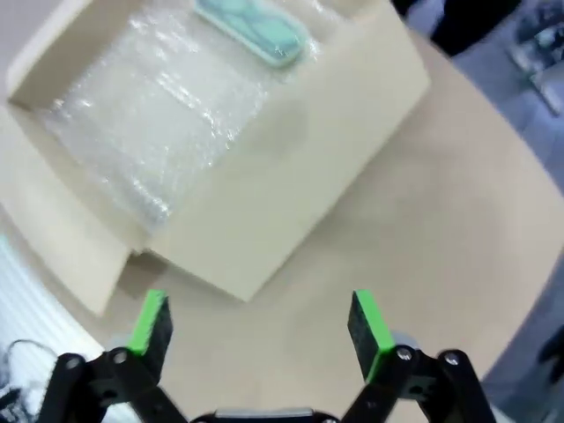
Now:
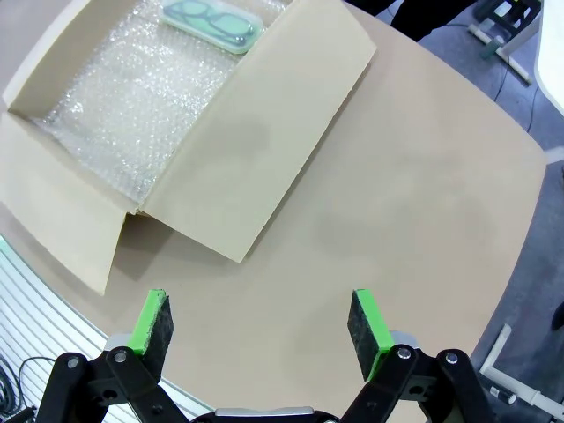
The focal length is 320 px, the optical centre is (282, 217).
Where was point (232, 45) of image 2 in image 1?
[271, 56]
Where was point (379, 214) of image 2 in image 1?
[401, 269]
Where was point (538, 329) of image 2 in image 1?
[523, 361]
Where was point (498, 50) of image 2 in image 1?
[532, 77]
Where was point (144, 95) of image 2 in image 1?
[163, 98]
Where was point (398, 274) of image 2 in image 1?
[408, 330]
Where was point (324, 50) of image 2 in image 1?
[377, 84]
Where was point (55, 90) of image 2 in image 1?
[64, 79]
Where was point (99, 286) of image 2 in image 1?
[97, 309]
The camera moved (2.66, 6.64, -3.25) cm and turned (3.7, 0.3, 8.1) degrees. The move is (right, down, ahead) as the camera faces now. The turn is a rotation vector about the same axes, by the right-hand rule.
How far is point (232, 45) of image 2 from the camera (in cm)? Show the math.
Match in image 1: (271, 56)
Lens distortion: too large to triangulate
Depth by eye ≈ 36.5 cm
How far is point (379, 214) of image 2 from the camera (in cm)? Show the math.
Match in image 1: (401, 269)
Lens distortion: too large to triangulate
Depth by eye ≈ 38.2 cm
